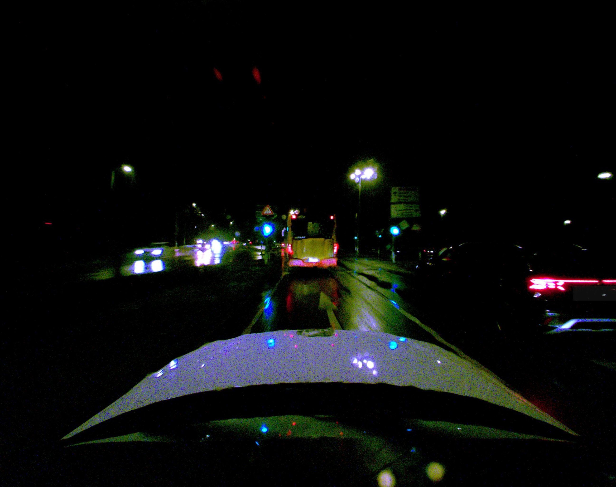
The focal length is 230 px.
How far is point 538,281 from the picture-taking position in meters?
3.18

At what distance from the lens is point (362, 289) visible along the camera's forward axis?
291 inches

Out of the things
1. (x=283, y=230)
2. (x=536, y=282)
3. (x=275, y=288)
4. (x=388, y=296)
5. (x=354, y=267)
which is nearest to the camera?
(x=536, y=282)

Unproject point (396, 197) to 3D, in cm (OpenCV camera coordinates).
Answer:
(635, -337, 1746)

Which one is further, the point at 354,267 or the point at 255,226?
the point at 255,226

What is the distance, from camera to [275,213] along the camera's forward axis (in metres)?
16.5

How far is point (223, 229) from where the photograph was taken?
241 inches

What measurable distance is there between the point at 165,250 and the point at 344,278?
751 inches

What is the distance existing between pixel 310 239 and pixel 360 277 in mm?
3006

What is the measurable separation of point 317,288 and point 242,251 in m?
5.64

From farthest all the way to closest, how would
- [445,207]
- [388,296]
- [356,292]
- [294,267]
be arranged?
[445,207]
[294,267]
[356,292]
[388,296]

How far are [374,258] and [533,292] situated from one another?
1724cm

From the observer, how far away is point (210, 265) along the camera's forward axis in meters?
12.6

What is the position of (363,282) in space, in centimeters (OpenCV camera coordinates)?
(189, 149, 857)

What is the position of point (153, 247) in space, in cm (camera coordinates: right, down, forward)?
(-1456, 47, 2109)

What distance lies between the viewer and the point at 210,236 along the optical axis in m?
6.40

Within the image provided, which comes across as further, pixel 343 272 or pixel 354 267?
pixel 354 267

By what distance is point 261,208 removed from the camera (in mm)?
16316

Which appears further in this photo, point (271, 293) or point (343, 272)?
point (343, 272)

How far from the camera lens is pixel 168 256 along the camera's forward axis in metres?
22.2

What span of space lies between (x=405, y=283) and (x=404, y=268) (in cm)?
497

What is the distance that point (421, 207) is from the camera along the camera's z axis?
17.1m

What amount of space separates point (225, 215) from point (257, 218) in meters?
19.3
